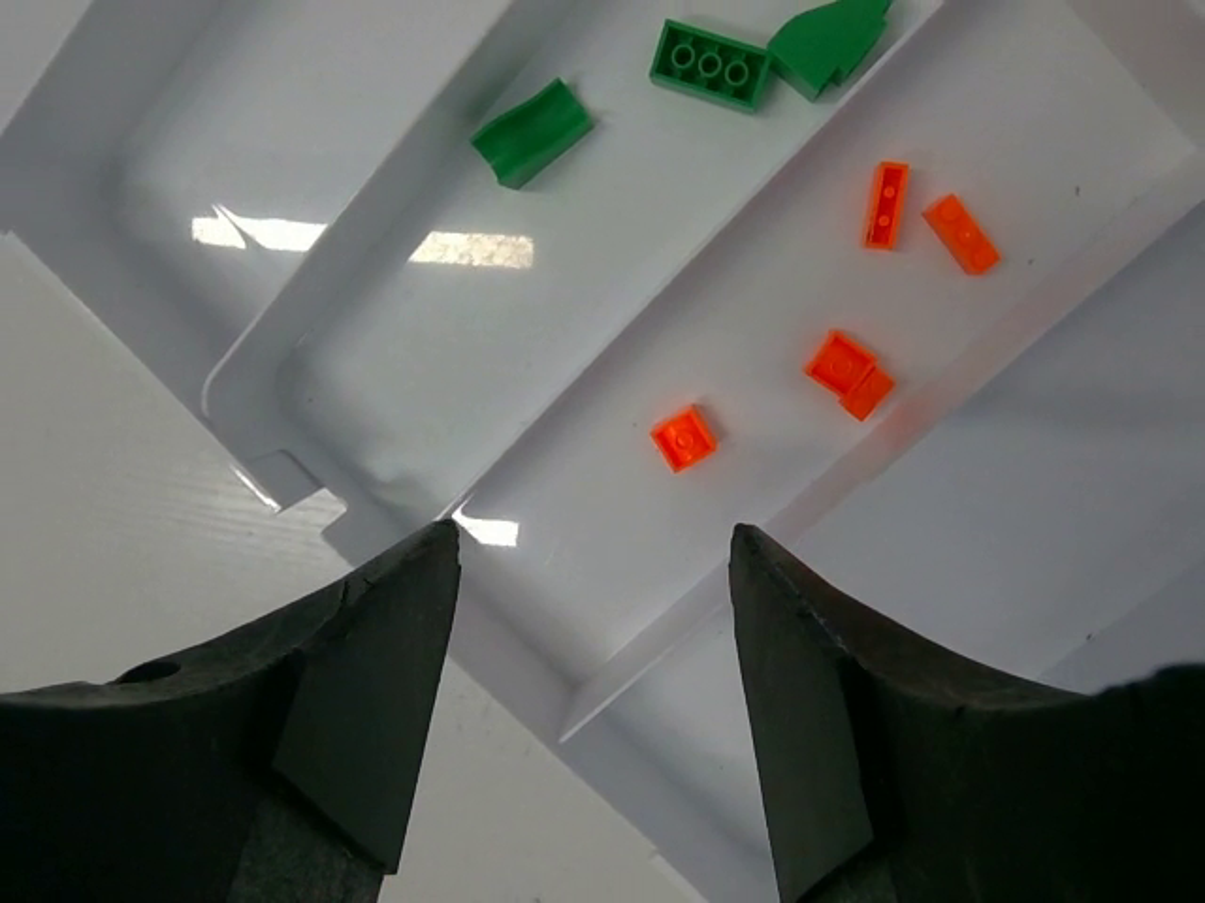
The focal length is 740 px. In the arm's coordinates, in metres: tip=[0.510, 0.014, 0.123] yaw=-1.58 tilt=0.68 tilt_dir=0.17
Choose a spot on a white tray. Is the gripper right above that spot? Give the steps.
White tray: pixel (287, 211)
Spot straight below the gripper: (646, 441)
Error right in the picture ≈ -0.122 m
Error up in the picture ≈ 0.076 m
Picture right, in the arm's axes = (cos(yaw), sin(yaw)) = (cos(-1.58), sin(-1.58)) = (-0.009, -1.000)
Picture up, in the arm's axes = (-sin(yaw), cos(yaw)) = (1.000, -0.009)
Move = error right × picture right + error up × picture up = -0.122 × (-0.009, -1.000) + 0.076 × (1.000, -0.009) = (0.077, 0.121) m
Target = tip + move = (0.510, 0.014) + (0.077, 0.121) = (0.587, 0.135) m
Length of the move = √(0.077² + 0.121²) = 0.143 m
Lined up (within 0.02 m)? 0.143 ≥ 0.02, so no
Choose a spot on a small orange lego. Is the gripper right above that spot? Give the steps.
Small orange lego: pixel (684, 437)
Spot straight below the gripper: (646, 441)
Error right in the picture ≈ 0.012 m
Error up in the picture ≈ 0.002 m
Picture right, in the arm's axes = (cos(yaw), sin(yaw)) = (cos(-1.58), sin(-1.58)) = (-0.009, -1.000)
Picture up, in the arm's axes = (-sin(yaw), cos(yaw)) = (1.000, -0.009)
Move = error right × picture right + error up × picture up = 0.012 × (-0.009, -1.000) + 0.002 × (1.000, -0.009) = (0.002, -0.012) m
Target = tip + move = (0.510, 0.014) + (0.002, -0.012) = (0.512, 0.002) m
Length of the move = √(0.002² + (-0.012)²) = 0.012 m
Lined up (within 0.02 m)? 0.012 < 0.02, so yes
